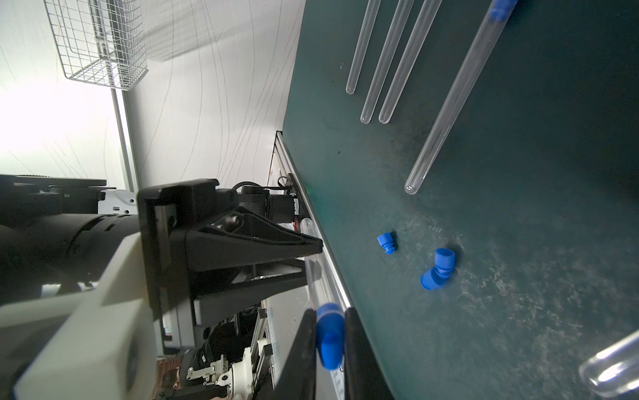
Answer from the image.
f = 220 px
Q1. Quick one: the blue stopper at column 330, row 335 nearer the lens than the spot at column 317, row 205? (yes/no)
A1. Yes

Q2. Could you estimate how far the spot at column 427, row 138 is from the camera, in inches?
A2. 8.5 inches

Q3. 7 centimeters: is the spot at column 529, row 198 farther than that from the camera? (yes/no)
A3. Yes

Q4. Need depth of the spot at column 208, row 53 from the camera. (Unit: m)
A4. 0.545 meters

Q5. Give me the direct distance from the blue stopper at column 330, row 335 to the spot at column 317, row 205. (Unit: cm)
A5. 36.0 centimeters

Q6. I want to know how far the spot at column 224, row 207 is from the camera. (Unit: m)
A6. 0.180 meters

